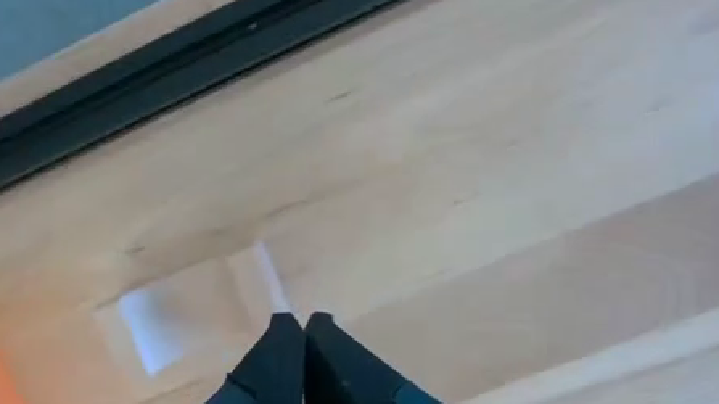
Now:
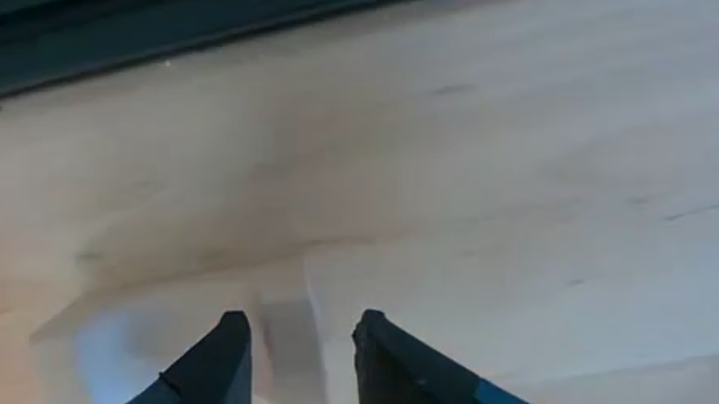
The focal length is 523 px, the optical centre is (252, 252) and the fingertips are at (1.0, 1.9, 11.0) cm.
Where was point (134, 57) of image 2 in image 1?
[147, 113]
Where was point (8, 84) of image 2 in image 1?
[69, 148]
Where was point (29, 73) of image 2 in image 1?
[84, 138]
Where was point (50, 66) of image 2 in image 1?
[96, 131]
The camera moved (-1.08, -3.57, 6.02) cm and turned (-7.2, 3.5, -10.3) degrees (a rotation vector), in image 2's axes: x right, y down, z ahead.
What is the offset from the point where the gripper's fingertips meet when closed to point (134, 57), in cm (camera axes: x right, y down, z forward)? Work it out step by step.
Match in image 1: (147, 113)
Lens distortion: small
With the camera's turn undone = (147, 113) rotated by (7.2, -3.5, 10.3) degrees = (142, 17)
Parallax in y = 17 − 57 = -40 px
Pixels from centre = 17 − 252 = -235 px
Depth = (focal length × move down − pixels from centre × move ahead) / parallax = (523 × (-3.57) − (-235) × 6.02) / (-40) = (-1867.11 − (-1414.7)) / (-40) = -452.41 / (-40) = 11.3 cm
Right of the camera = (x − centre x) × depth / focal length = (134 − 252) × 11.3 / 523 = -2.5 cm
Down from the camera = (y − centre y) × depth / focal length = (57 − 252) × 11.3 / 523 = -4.2 cm
Offset = (right, down, depth) − fingertips = (-2.5, -4.2, 11.3) − (1.0, 1.9, 11.0) = (-3.5, -6.1, 0.3) cm
Between the fingers? no
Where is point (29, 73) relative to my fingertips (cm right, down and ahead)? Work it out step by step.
Match in image 1: (84, 138)
Lens distortion: small
With the camera's turn undone = (84, 138) rotated by (7.2, -3.5, 10.3) degrees = (71, 30)
Parallax in y = 30 − 73 = -43 px
Pixels from centre = 30 − 252 = -222 px
Depth = (focal length × move down − pixels from centre × move ahead) / parallax = (523 × (-3.57) − (-222) × 6.02) / (-43) = (-1867.11 − (-1336.44)) / (-43) = -530.67 / (-43) = 12.3 cm
Right of the camera = (x − centre x) × depth / focal length = (29 − 252) × 12.3 / 523 = -5.2 cm
Down from the camera = (y − centre y) × depth / focal length = (73 − 252) × 12.3 / 523 = -4.2 cm
Offset = (right, down, depth) − fingertips = (-5.2, -4.2, 12.3) − (1.0, 1.9, 11.0) = (-6.2, -6.1, 1.3) cm
Between the fingers? no
